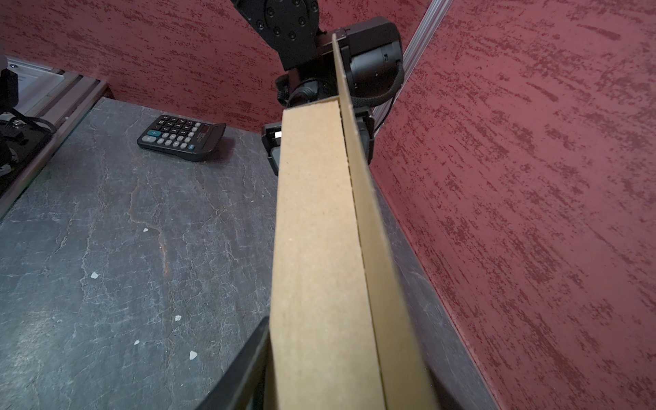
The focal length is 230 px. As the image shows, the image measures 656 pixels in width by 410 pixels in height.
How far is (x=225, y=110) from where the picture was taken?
0.660 metres

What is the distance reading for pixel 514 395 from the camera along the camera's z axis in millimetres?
398

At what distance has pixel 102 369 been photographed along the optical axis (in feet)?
0.801

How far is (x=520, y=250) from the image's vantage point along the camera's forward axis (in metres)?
0.407

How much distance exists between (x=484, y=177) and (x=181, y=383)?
58.5cm

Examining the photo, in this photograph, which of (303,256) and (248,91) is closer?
(303,256)

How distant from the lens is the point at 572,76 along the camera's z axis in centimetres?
36.7

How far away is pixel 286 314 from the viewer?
7.7 centimetres

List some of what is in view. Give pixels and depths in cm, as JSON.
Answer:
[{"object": "black calculator", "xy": [181, 137], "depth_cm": 49.0}]

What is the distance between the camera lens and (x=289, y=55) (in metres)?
0.212

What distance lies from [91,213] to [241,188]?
23.1 cm

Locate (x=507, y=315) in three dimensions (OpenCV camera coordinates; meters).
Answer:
(0.331, 0.197, 0.415)

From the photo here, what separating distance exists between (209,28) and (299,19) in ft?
1.537

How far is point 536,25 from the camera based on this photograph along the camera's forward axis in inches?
16.44

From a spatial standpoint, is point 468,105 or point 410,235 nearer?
point 468,105

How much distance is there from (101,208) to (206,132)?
0.245 m

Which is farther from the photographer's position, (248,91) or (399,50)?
(248,91)

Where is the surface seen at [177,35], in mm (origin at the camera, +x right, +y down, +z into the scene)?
(-332, -347, 521)
